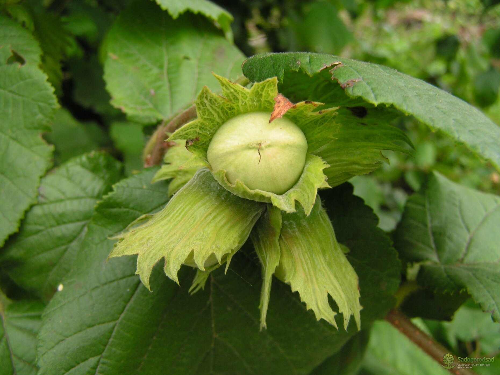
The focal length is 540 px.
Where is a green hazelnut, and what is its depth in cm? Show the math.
Pixel: (259, 152)
Endpoints: (210, 143), (304, 160)
Size in pixels = √((304 - 210)² + (160 - 143)²) = 96 px
Physical size ≈ 1.8 cm
Distance from the camera = focal length · physical size / size in pixels = 540 · 1.8 / 96 = 10.1 cm
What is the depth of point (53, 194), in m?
0.149
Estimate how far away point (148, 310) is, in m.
0.127
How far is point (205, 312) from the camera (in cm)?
13.3
